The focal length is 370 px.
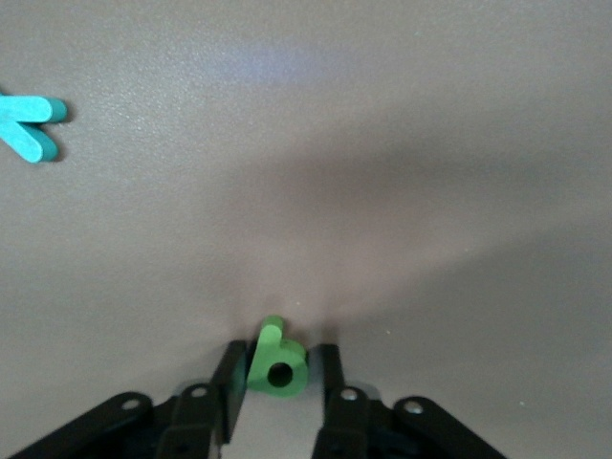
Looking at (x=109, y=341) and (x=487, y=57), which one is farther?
(x=109, y=341)

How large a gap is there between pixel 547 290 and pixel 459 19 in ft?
0.353

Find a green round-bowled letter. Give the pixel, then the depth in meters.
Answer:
(278,362), 0.156 meters

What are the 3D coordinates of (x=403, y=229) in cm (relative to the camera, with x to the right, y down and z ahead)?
(3.6, 0.0, 14.2)

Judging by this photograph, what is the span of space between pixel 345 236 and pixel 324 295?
2.6cm

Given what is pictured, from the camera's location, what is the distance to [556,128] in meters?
0.132

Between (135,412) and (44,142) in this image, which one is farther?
(44,142)

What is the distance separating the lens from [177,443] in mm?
89

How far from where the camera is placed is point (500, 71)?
0.128m

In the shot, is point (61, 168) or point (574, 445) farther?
point (574, 445)

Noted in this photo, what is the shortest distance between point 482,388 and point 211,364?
0.385 feet

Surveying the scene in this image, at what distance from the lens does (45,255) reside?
0.148 m

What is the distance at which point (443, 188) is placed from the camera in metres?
0.138

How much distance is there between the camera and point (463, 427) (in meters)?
0.100

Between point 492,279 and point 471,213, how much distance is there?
29 millimetres

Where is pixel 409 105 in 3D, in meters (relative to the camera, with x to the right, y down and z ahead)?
(0.036, -0.045, 0.131)

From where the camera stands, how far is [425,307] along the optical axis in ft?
0.491

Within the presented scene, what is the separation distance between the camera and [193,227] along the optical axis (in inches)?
5.65
